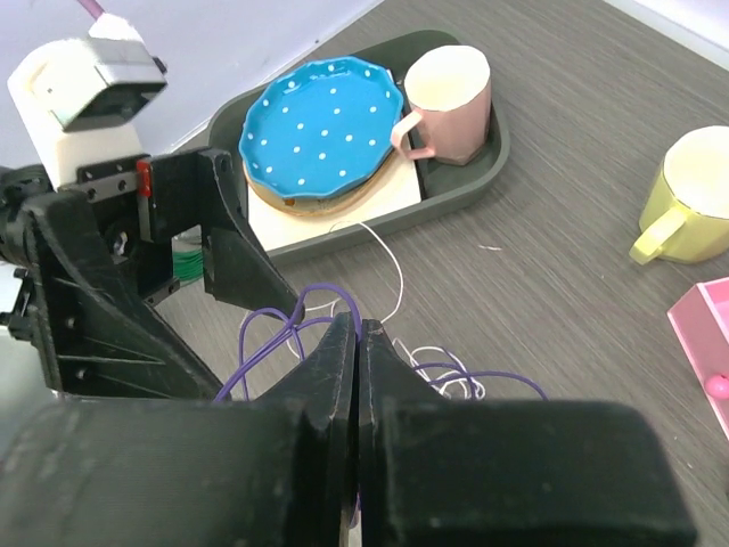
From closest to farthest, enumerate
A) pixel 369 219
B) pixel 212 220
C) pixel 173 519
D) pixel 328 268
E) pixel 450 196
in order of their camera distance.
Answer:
pixel 173 519
pixel 212 220
pixel 450 196
pixel 369 219
pixel 328 268

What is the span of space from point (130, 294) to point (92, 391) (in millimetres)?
61

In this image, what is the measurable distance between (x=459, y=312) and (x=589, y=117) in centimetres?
27.3

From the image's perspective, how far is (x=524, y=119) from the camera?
20.72 inches

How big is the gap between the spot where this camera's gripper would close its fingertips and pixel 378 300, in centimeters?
34.1

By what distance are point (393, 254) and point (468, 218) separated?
0.09m

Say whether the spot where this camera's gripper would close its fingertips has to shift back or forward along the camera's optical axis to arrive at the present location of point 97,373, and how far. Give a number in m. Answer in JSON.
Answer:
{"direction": "forward", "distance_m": 0.070}

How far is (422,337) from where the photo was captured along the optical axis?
0.46 metres

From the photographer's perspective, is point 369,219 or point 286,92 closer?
point 369,219

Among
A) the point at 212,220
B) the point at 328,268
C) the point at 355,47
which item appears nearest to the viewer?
the point at 212,220

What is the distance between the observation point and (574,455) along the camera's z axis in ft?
0.10

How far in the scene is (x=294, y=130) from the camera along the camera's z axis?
52.9 centimetres

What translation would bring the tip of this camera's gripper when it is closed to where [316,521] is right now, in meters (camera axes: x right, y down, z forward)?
(-0.004, 0.014, -0.092)

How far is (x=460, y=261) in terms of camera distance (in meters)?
0.48

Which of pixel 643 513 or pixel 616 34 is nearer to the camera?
pixel 643 513

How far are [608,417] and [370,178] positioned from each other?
464 millimetres

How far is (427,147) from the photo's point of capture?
0.49m

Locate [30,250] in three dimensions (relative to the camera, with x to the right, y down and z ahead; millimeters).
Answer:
(-139, -9, 183)

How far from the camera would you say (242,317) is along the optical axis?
52.8 cm

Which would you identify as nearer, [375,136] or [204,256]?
[204,256]

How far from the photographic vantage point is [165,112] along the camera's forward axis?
2.255ft

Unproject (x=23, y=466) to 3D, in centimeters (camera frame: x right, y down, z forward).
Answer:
(-2.4, 1.4, 3.2)

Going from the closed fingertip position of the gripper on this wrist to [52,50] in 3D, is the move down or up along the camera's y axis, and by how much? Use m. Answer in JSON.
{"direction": "up", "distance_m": 0.112}

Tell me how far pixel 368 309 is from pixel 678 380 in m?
0.29

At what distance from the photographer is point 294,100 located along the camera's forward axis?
547mm

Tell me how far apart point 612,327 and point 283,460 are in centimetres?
44.8

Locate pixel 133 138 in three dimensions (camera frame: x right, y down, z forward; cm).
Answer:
(-12.6, -7.3, 24.0)
